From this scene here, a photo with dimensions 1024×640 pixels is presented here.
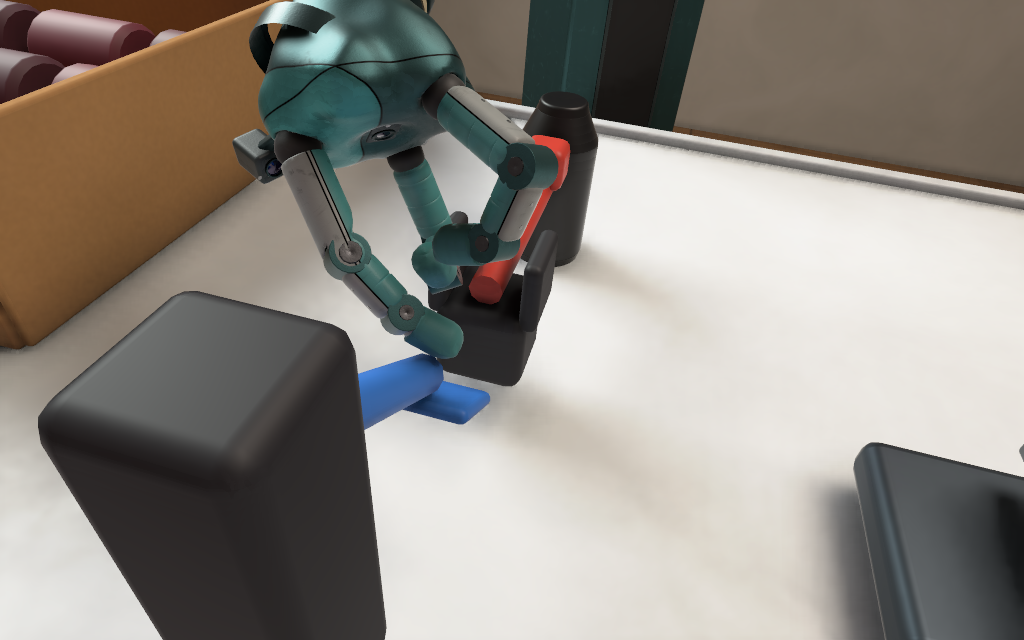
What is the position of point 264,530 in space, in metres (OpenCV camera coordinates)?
(-0.050, 0.042, 0.126)

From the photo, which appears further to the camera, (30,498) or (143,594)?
(30,498)

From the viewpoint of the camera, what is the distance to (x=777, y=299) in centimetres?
58.1

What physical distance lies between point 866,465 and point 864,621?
8.9cm

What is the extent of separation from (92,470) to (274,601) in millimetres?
49

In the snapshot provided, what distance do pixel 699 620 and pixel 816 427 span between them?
18.9 cm

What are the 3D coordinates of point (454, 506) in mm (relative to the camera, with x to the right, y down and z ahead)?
(-35, 115, 386)

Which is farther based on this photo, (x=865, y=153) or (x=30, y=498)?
(x=865, y=153)

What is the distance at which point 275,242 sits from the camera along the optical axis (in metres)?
0.59

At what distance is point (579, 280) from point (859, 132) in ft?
8.69

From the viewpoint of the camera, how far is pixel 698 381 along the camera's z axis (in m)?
0.49

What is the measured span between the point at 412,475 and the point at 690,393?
21.7 centimetres

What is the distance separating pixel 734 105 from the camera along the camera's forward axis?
2750 millimetres

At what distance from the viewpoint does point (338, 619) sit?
0.591 ft

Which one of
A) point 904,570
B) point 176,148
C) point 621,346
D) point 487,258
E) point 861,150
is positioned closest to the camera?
point 487,258

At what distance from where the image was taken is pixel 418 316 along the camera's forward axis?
28.0cm

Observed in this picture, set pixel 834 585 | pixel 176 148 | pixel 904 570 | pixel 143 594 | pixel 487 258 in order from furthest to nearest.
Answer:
pixel 176 148 → pixel 834 585 → pixel 904 570 → pixel 487 258 → pixel 143 594

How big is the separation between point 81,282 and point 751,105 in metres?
2.78

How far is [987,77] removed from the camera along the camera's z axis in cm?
244.3

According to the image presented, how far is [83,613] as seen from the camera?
1.056 feet

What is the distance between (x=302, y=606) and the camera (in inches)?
6.00

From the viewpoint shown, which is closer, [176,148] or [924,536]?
[924,536]

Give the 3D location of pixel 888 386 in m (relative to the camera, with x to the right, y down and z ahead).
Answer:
(0.299, 0.053, 0.500)
